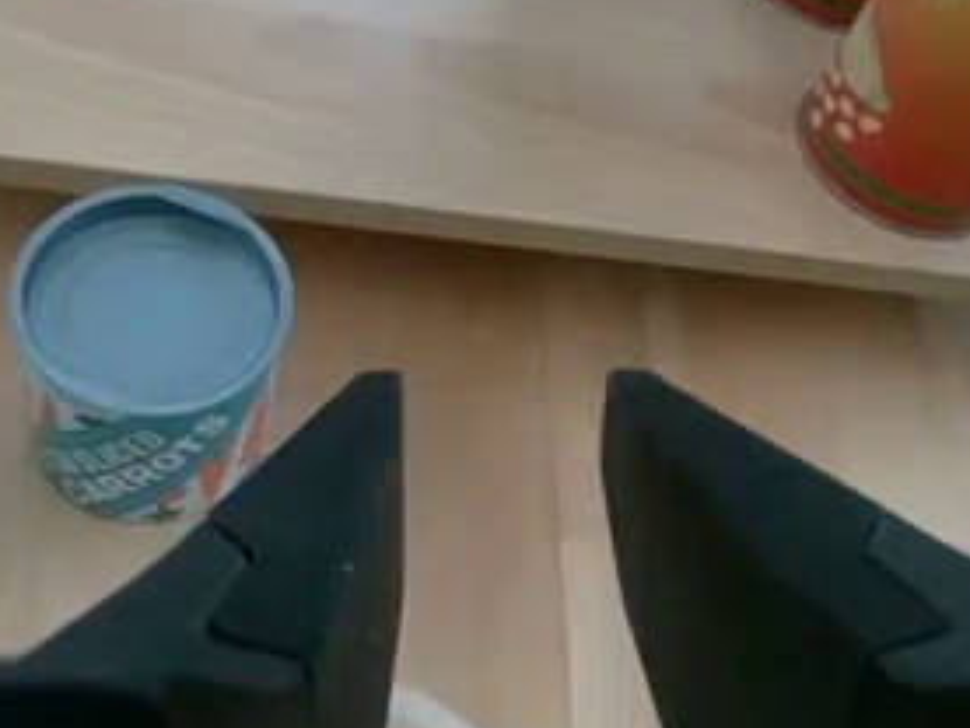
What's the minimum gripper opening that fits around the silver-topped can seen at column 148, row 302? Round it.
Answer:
0.06 metres
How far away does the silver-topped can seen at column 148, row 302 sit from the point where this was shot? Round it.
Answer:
0.27 metres
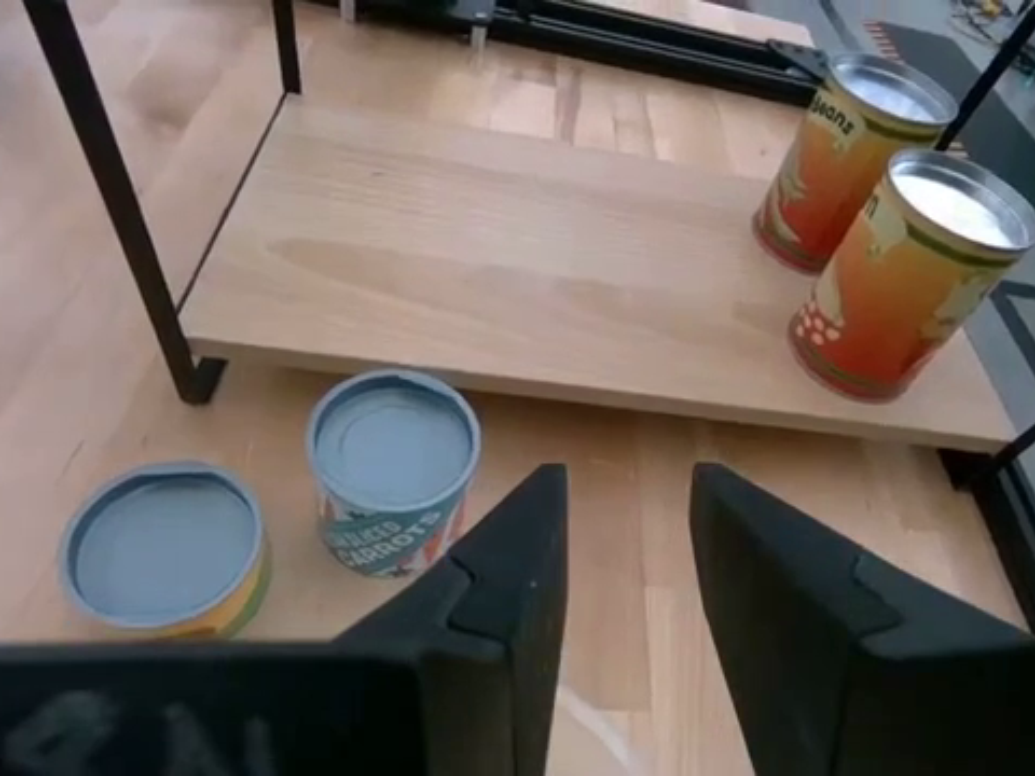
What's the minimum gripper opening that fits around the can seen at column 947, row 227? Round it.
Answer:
0.07 metres
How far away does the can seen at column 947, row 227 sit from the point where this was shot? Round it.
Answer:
0.28 metres
